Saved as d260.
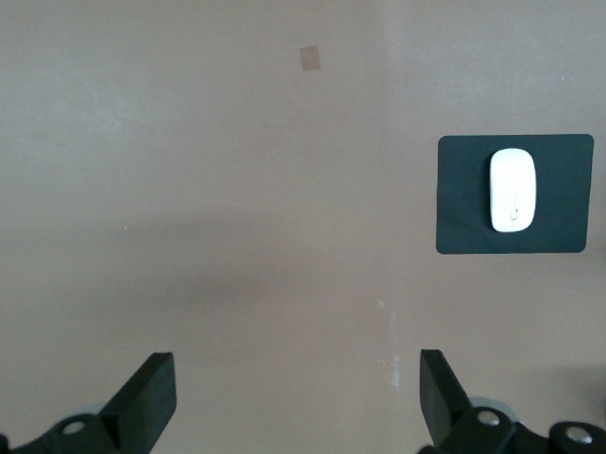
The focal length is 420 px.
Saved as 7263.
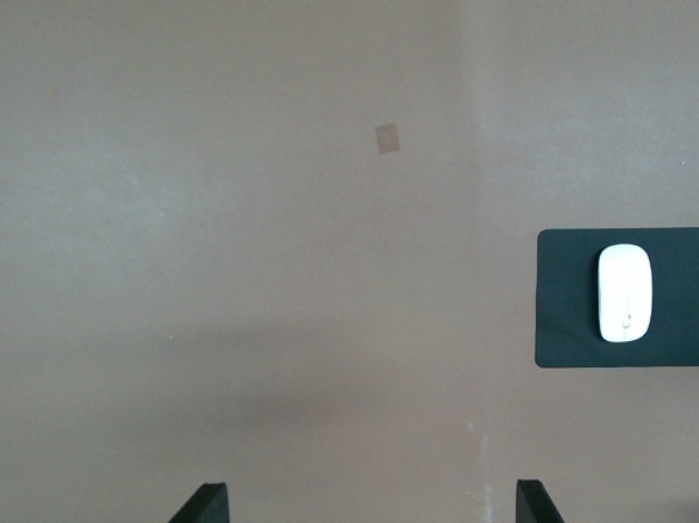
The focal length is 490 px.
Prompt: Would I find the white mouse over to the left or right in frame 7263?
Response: right

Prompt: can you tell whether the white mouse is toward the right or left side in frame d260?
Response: right

